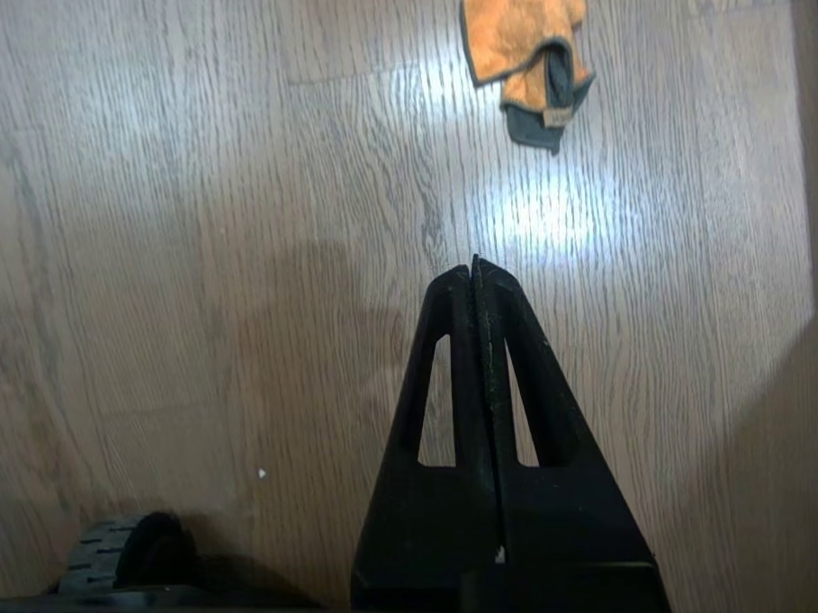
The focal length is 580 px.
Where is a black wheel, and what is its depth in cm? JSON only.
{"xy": [132, 550], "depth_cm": 51.0}
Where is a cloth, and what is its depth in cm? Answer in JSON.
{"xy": [525, 14], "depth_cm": 51.9}
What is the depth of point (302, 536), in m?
0.599
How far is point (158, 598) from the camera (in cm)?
41.7
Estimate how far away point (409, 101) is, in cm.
55.8
